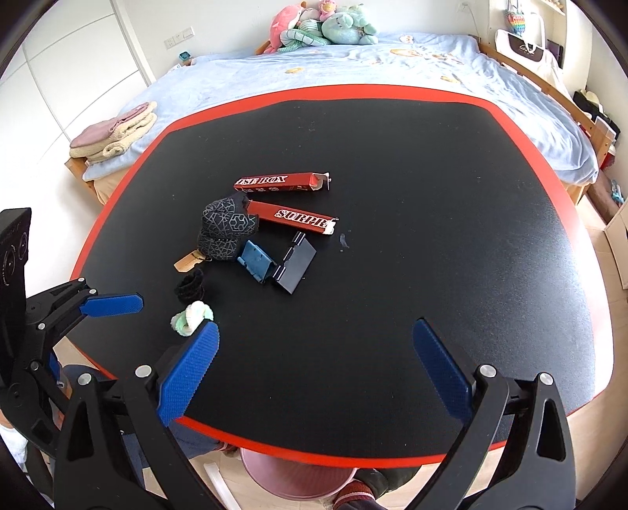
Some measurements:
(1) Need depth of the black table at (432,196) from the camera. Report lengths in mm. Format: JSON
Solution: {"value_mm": 201}
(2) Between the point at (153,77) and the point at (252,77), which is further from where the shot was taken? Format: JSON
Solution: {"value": "point at (153,77)"}
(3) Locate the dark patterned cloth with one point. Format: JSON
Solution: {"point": [226, 232]}
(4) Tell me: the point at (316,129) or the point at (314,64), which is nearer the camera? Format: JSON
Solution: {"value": "point at (316,129)"}
